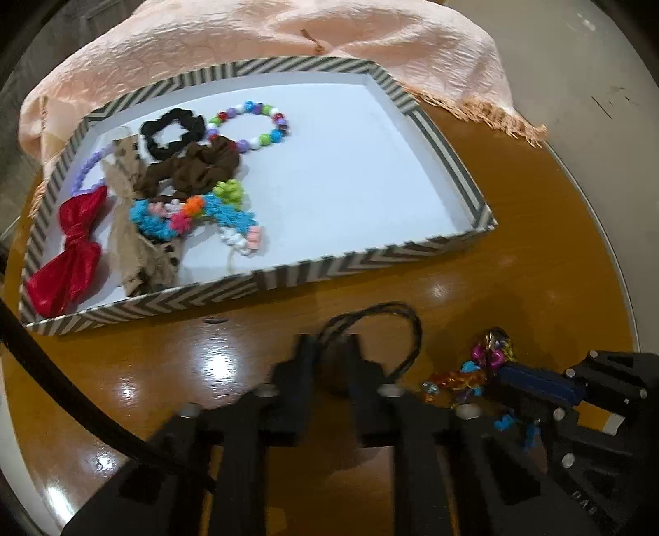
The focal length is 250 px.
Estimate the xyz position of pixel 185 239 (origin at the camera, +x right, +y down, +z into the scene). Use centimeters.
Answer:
(-8.9, -2.3, 13.7)

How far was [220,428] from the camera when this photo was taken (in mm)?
61

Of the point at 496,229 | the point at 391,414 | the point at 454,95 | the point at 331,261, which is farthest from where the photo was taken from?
the point at 454,95

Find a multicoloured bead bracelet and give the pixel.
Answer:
(255, 124)

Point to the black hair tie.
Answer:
(406, 330)

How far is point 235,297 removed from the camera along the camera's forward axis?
12.5 centimetres

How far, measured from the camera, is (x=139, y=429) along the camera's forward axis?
9.4cm

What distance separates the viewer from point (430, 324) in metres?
0.143

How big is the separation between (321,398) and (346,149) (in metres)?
0.177

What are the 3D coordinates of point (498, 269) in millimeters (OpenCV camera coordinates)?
(133, -6, 167)

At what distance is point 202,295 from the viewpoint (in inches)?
4.16

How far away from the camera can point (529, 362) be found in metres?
0.141

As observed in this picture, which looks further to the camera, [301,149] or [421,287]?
[301,149]

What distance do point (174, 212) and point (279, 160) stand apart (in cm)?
8.6

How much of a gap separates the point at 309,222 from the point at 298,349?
0.266ft

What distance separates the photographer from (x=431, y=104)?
0.250 meters

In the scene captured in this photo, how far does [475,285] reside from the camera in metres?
0.158

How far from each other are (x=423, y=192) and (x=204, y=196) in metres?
0.154

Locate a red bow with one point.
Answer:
[70,256]

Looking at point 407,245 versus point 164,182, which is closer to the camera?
point 407,245
